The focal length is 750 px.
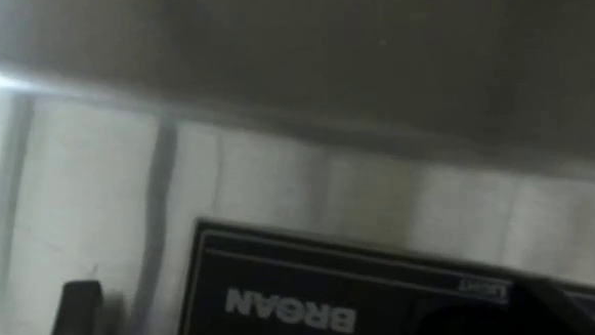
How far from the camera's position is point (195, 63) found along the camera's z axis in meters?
0.168

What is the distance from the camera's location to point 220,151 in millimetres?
178

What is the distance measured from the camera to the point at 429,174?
18.3cm

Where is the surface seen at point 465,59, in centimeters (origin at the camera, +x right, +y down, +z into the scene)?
(3.3, -2.1, 16.2)

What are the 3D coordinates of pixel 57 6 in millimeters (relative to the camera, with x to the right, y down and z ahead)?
(-51, -34, 157)

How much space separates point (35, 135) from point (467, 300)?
4.24 inches

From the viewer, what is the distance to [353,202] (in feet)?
0.589

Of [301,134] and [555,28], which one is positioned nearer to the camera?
[555,28]

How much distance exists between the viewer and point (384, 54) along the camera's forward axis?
6.41 inches

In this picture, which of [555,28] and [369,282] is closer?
[555,28]

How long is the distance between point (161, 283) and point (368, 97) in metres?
0.062

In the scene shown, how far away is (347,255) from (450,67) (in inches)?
1.84

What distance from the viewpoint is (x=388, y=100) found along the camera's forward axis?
6.81 inches

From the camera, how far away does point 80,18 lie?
15.9 cm

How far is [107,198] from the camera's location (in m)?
0.173

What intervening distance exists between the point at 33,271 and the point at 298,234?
0.206 feet

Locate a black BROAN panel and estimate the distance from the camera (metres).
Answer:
[293,309], 0.173 metres
